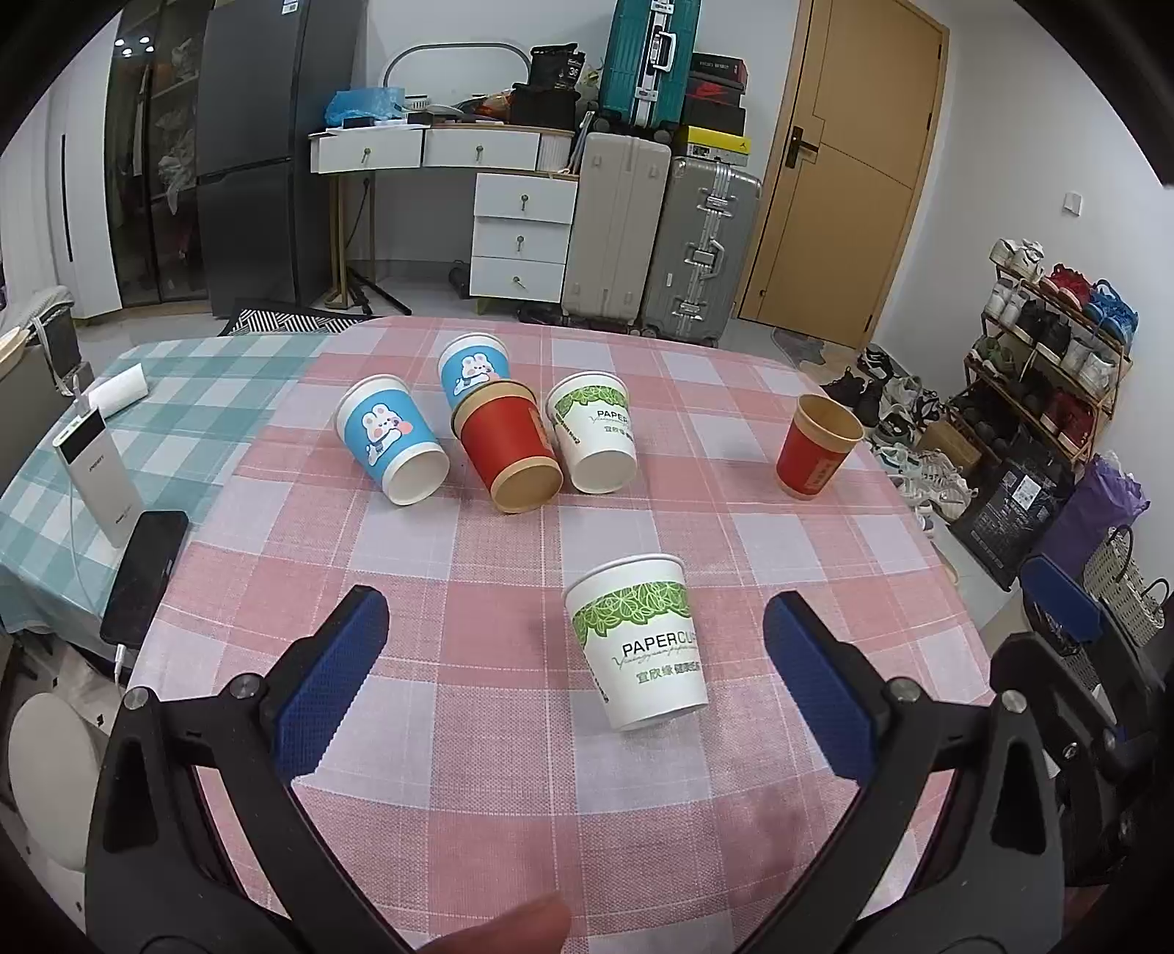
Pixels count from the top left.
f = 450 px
Reading the image from its top edge downward, does the white green-leaf cup @ (629, 614) come after the red cup @ (499, 428)?
yes
With y pointing up, when moving the mouse from the white green-leaf cup @ (629, 614) to the red cup @ (499, 428), is the vertical offset positive or negative?
positive
